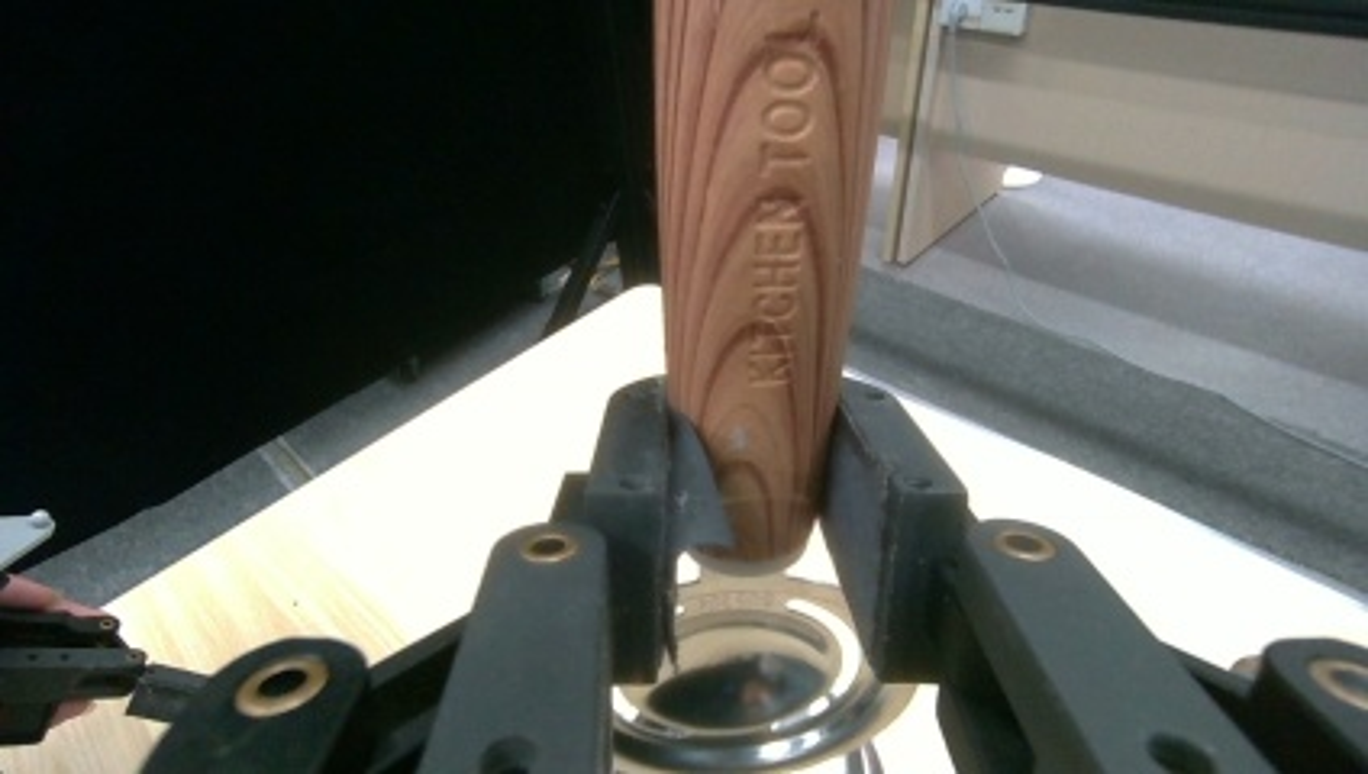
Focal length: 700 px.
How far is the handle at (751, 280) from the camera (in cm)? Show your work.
Real span ≈ 2.3 cm
Edges: (663, 280), (853, 280)
Apparent span = 853 − 663 = 190 px
Depth = focal length × real span ÷ apparent span = 700 × 2.3 ÷ 190 = 8.5 cm
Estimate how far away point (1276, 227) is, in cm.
129.2
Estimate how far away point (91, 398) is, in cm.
100.9
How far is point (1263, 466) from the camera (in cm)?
131.1
